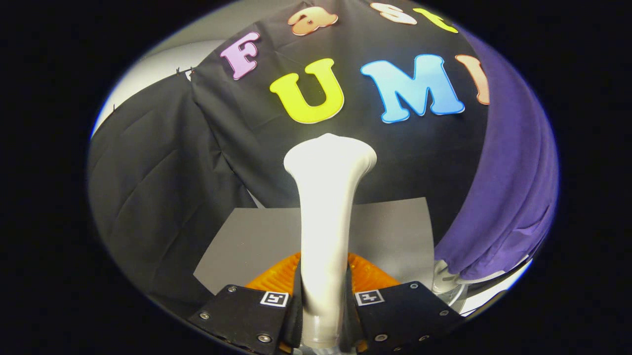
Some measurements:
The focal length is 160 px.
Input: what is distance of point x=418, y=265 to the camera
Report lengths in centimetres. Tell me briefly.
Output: Relative to the camera, point x=418, y=265 sits at a depth of 16.4 cm.
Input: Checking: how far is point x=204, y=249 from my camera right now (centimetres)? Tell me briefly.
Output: The estimated depth of point x=204, y=249 from the camera is 69.0 cm.
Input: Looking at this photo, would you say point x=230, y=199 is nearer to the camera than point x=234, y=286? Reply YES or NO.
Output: NO
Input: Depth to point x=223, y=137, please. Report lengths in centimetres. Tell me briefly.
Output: Point x=223, y=137 is at a depth of 75.1 cm.
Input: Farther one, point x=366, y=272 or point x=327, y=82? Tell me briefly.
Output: Between point x=327, y=82 and point x=366, y=272, the one that lies farther from the camera is point x=327, y=82.
